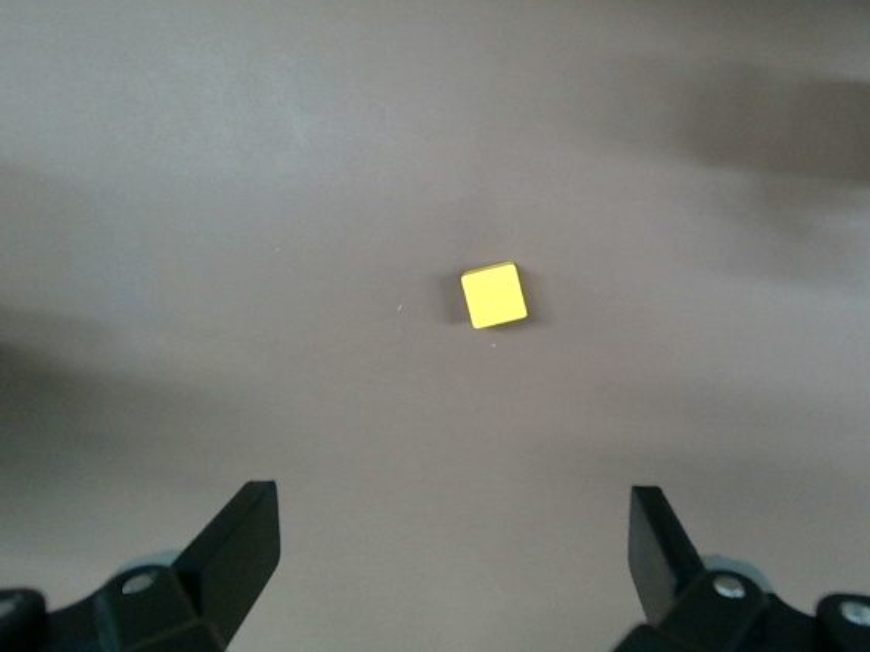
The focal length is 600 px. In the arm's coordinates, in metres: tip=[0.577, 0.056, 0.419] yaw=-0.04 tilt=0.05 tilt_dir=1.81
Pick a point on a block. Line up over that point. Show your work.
Block: at (496, 296)
Spot straight below the gripper: (489, 321)
Error right in the picture ≈ 0.006 m
Error up in the picture ≈ 0.023 m
Picture right, in the arm's axes = (cos(yaw), sin(yaw)) = (cos(-0.04), sin(-0.04)) = (0.999, -0.040)
Picture up, in the arm's axes = (-sin(yaw), cos(yaw)) = (0.040, 0.999)
Move = error right × picture right + error up × picture up = 0.006 × (0.999, -0.040) + 0.023 × (0.040, 0.999) = (0.007, 0.023) m
New position = tip + move = (0.577, 0.056) + (0.007, 0.023) = (0.584, 0.079) m
Length of the move = √(0.007² + 0.023²) = 0.024 m
Lined up to begin with (within 0.02 m)? 0.024 ≥ 0.02, so no
